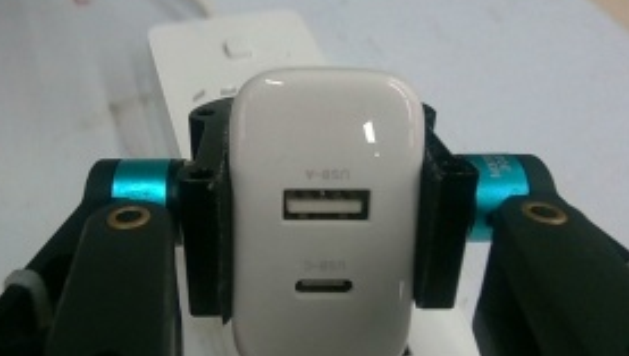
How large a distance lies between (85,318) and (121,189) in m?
0.035

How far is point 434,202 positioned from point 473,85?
247 mm

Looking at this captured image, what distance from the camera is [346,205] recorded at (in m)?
0.091

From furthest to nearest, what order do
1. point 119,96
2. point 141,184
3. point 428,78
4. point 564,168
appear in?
1. point 428,78
2. point 564,168
3. point 119,96
4. point 141,184

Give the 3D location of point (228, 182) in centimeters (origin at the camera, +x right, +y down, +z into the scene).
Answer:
(-1.6, 0.1, 8.9)

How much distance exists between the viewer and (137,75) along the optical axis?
10.52 inches

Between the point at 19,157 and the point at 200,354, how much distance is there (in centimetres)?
13.0

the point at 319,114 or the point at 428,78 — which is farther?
the point at 428,78

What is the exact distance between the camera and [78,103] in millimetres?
249

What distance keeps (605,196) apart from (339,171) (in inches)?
9.65

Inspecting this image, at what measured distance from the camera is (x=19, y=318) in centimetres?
6.3

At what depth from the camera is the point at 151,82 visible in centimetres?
26.6

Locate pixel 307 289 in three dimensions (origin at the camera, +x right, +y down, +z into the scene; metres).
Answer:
(-0.002, 0.022, 0.097)

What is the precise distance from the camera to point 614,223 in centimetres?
27.3

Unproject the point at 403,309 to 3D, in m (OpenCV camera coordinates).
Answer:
(0.017, 0.025, 0.098)

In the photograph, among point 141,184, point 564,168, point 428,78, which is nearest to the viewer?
point 141,184

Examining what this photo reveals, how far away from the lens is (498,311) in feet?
0.255

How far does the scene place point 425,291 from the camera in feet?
0.311

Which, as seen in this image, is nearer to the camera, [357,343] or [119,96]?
[357,343]

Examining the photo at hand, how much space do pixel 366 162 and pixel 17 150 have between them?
0.206m

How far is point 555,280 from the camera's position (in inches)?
2.55

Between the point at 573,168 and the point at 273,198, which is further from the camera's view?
the point at 573,168

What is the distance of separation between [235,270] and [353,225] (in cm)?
2.4
